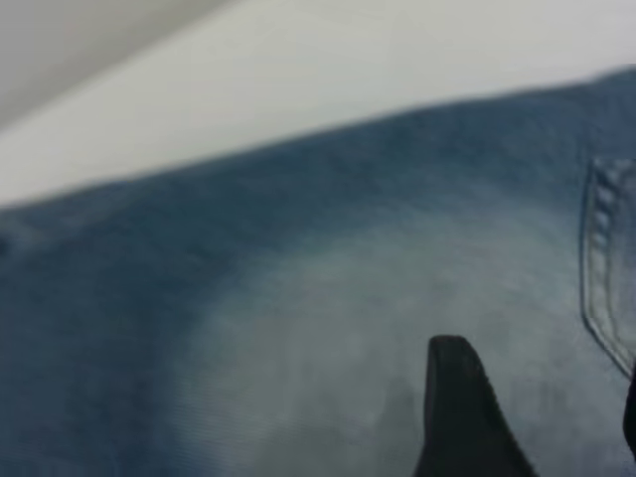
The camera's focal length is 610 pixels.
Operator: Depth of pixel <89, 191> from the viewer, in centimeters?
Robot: Its depth is about 22.3 cm.
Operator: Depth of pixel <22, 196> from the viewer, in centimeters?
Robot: Its depth is about 22.7 cm.
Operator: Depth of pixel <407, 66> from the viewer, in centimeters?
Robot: Its depth is about 25.0 cm.
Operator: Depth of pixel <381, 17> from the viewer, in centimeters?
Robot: Its depth is about 26.1 cm.
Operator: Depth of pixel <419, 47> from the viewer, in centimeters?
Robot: Its depth is about 25.4 cm.
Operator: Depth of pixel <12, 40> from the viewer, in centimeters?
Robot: Its depth is about 25.5 cm.
